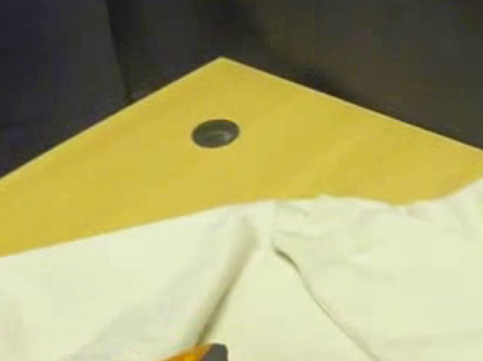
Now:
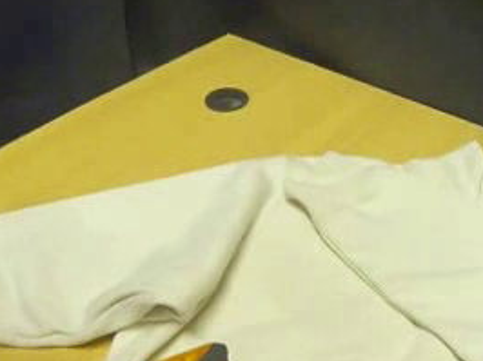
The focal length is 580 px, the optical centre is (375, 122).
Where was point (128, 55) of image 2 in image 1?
[119, 86]
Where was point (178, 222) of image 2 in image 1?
[156, 277]
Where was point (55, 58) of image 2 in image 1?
[45, 86]
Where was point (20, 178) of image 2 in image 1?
out of view
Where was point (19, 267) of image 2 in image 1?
out of view
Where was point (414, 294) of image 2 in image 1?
out of view
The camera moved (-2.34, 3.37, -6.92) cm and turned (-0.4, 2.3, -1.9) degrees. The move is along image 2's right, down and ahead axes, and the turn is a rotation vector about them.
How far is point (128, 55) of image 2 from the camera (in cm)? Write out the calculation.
Match in image 1: (119, 86)
Lens distortion: too large to triangulate
Depth by eye ≈ 102.2 cm
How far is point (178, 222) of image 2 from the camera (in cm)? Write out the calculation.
Match in image 1: (156, 277)
Lens distortion: too large to triangulate
Depth by eye ≈ 50.0 cm
